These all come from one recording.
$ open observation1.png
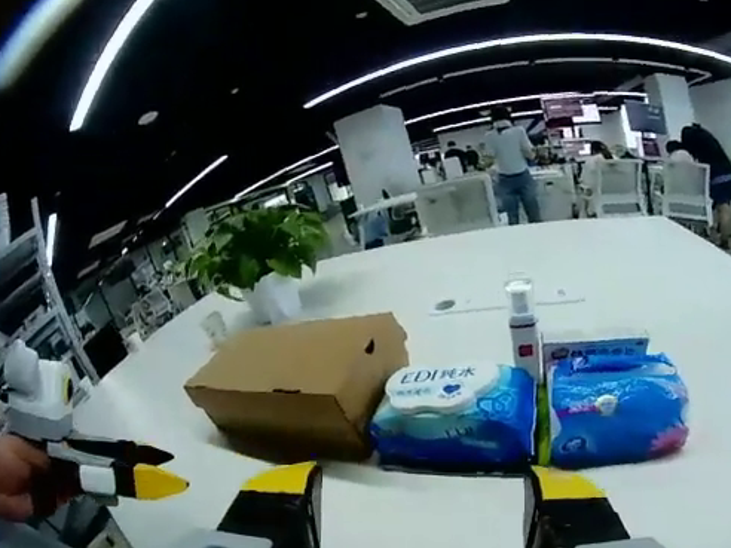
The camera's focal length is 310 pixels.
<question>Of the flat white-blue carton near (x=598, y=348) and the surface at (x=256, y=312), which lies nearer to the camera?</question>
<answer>The flat white-blue carton near (x=598, y=348).</answer>
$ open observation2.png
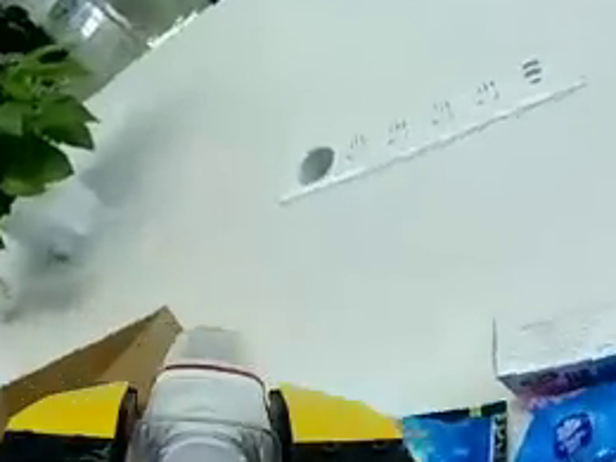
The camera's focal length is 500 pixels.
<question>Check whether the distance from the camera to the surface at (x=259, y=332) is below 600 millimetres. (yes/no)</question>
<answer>Yes.</answer>
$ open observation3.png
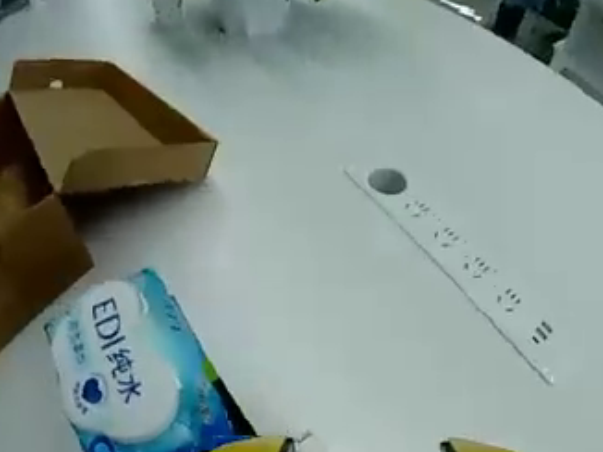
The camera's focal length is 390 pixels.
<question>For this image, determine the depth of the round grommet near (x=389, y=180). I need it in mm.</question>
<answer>Roughly 400 millimetres.</answer>
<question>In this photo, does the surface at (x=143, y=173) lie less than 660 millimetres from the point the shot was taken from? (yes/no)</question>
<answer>Yes.</answer>
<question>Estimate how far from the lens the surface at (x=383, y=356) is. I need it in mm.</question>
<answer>Roughly 273 millimetres.</answer>
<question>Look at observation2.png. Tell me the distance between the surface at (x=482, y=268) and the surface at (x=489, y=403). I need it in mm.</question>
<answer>Roughly 88 millimetres.</answer>
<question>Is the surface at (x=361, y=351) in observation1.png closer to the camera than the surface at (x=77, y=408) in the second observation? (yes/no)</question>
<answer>No.</answer>
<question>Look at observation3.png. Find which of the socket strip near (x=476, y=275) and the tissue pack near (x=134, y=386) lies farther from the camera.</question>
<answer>The socket strip.</answer>
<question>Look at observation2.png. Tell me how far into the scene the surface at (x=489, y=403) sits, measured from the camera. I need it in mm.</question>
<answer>Roughly 254 millimetres.</answer>
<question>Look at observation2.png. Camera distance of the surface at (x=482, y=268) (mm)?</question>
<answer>Roughly 307 millimetres.</answer>
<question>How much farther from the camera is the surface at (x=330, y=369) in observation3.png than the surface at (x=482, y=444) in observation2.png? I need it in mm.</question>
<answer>49 millimetres.</answer>
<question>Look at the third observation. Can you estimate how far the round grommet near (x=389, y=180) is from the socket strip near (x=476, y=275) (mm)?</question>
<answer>Roughly 136 millimetres.</answer>
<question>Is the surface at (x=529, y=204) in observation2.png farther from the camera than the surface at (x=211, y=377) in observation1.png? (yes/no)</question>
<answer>No.</answer>
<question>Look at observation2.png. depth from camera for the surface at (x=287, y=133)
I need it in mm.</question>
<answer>Roughly 527 millimetres.</answer>
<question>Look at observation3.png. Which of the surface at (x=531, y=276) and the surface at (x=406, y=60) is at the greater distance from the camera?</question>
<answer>The surface at (x=406, y=60).</answer>
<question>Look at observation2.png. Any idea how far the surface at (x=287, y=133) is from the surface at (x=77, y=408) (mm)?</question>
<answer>Roughly 461 millimetres.</answer>
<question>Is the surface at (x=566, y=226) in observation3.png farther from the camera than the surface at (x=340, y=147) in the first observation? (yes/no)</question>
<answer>No.</answer>
